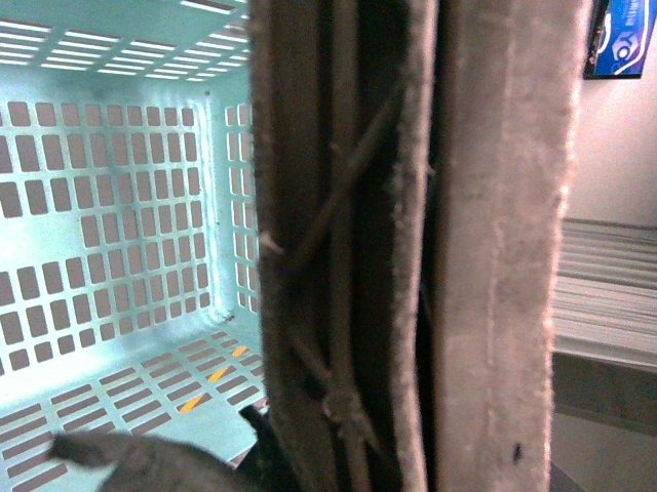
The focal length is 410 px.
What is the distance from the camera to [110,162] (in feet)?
0.920

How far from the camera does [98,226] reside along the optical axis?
28.5 centimetres

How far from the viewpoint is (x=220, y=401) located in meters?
0.276

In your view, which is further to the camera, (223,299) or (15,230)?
(223,299)

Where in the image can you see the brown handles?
(339, 257)

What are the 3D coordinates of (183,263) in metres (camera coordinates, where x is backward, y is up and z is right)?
(-0.341, -0.010, -0.120)

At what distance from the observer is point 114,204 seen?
28.9 centimetres

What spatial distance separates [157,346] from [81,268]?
88 millimetres

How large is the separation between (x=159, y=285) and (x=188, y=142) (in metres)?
0.116

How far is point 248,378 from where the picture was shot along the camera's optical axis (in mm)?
297

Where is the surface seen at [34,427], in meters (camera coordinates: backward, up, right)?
(-0.254, -0.110, -0.184)

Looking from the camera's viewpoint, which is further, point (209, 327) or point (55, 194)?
point (209, 327)

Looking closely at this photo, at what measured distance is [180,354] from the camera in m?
0.326

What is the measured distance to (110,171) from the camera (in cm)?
28.2

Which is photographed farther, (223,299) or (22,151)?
(223,299)

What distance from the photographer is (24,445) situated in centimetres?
24.1

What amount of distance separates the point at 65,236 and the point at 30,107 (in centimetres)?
8.2

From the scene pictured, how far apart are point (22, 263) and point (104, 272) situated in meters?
0.050
